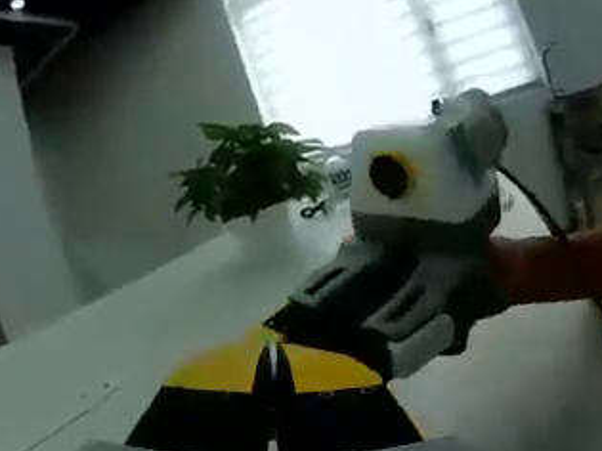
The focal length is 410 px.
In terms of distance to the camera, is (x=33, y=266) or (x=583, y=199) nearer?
(x=583, y=199)

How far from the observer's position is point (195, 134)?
2.543 meters

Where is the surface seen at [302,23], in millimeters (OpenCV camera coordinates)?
(27, -1175, 2159)

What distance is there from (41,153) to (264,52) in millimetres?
2515

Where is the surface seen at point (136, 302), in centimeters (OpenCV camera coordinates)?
(-39.9, 20.2, 92.9)

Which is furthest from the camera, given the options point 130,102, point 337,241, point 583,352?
point 130,102

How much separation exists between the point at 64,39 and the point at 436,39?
2846 mm

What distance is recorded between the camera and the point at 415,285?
15.3cm

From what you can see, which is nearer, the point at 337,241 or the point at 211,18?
the point at 337,241

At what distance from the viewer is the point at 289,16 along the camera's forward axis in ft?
7.116

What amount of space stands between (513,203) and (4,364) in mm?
1042

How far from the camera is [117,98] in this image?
2701 millimetres

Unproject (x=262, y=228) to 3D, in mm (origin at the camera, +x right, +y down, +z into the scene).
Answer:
(-87, 7, 922)

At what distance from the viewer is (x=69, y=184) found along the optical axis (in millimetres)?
3132

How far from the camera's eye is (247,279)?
33.34 inches

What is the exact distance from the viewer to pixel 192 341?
1.893 ft

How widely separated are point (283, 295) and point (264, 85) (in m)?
1.951

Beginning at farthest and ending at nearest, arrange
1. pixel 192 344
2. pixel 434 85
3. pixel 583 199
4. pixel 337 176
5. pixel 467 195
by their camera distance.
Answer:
pixel 434 85 → pixel 583 199 → pixel 337 176 → pixel 192 344 → pixel 467 195

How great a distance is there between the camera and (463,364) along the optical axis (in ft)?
1.025

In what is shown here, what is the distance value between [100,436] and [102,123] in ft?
9.811

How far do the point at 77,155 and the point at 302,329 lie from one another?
3.476 meters

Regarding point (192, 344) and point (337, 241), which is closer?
point (192, 344)

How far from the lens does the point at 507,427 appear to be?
0.719ft
